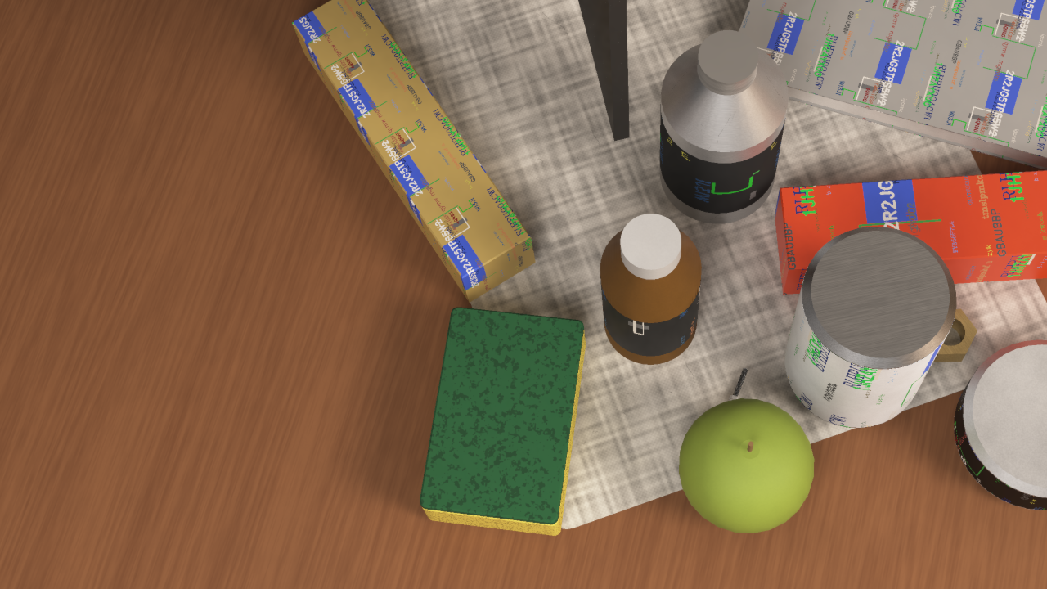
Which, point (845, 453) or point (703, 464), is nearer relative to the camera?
point (703, 464)

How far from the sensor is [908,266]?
0.761 meters

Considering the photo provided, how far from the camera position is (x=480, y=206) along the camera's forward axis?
86.7cm

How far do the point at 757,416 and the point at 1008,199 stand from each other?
0.191 metres

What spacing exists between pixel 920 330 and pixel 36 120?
1.774 feet

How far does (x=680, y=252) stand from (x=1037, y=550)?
0.249 m

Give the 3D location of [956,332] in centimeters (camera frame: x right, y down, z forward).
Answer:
(23.8, 2.1, 86.2)

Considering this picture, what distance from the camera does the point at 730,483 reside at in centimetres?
78.0

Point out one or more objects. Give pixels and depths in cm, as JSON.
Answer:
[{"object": "box", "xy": [415, 146], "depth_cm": 88.3}, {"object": "bolt", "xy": [739, 384], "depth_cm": 85.6}]

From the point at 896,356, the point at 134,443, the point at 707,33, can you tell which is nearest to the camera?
the point at 896,356

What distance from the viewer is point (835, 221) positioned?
84.8 cm

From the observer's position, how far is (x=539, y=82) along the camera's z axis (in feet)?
3.071

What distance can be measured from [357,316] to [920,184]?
12.63 inches

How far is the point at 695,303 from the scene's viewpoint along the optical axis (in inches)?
32.21

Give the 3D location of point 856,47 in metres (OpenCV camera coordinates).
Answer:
(0.194, -0.143, 0.911)

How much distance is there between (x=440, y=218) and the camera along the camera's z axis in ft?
2.842

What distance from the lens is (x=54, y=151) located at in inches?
37.16

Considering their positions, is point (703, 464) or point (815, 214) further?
point (815, 214)
